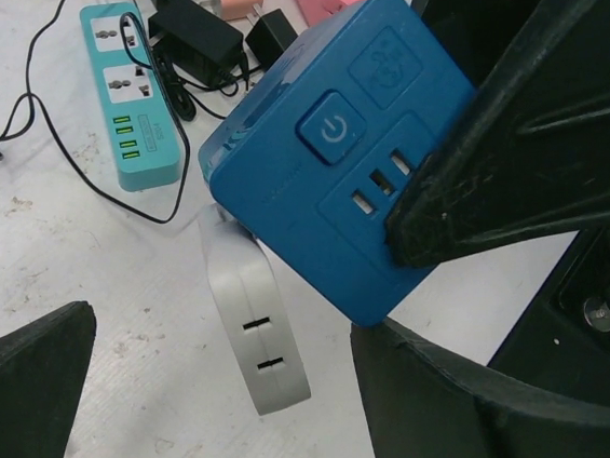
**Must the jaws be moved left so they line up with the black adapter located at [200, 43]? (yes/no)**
Yes

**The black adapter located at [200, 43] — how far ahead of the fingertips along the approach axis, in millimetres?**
300

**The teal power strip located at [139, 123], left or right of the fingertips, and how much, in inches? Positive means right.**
-3

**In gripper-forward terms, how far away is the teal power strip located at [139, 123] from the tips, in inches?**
9

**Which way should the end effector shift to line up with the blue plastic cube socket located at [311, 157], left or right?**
right

